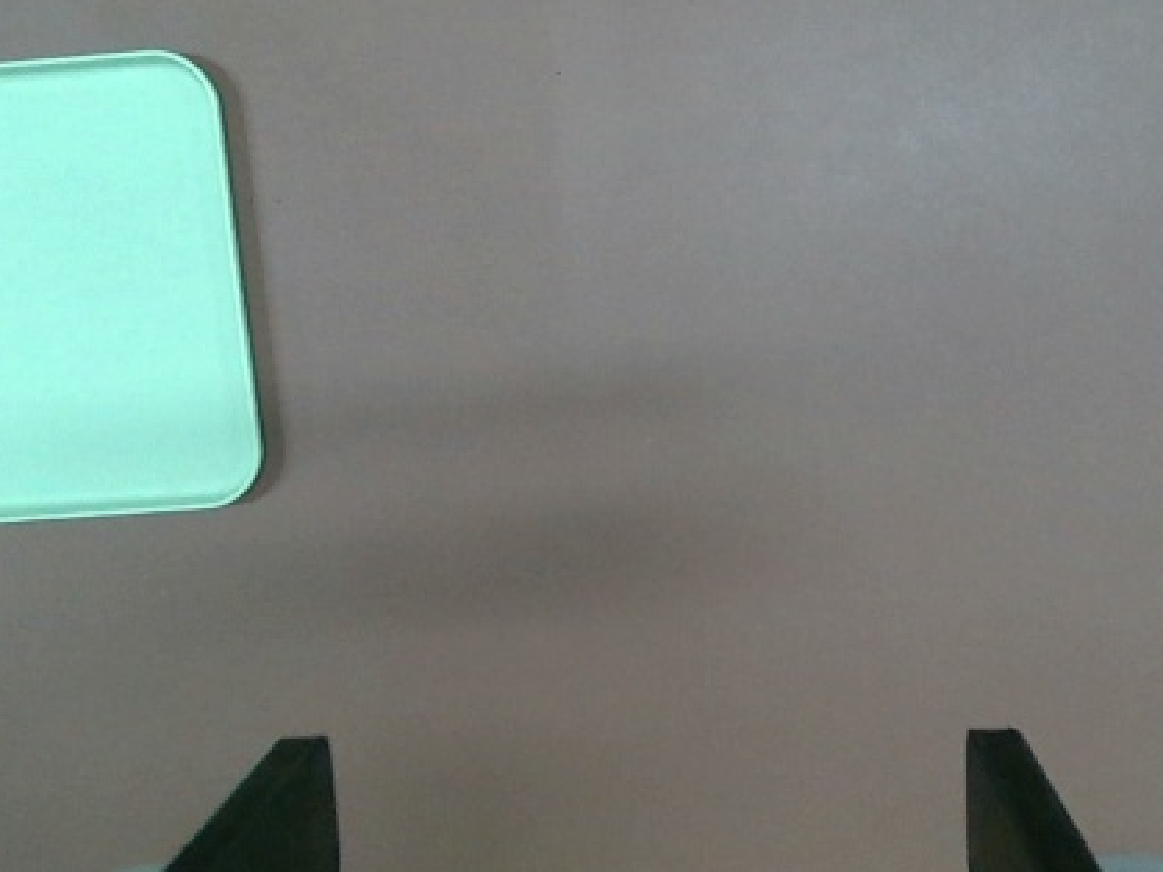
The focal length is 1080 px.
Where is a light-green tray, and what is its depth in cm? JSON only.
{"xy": [40, 359], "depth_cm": 63.1}
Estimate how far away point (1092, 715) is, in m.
0.652
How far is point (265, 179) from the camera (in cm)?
62.3
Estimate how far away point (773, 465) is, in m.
0.638
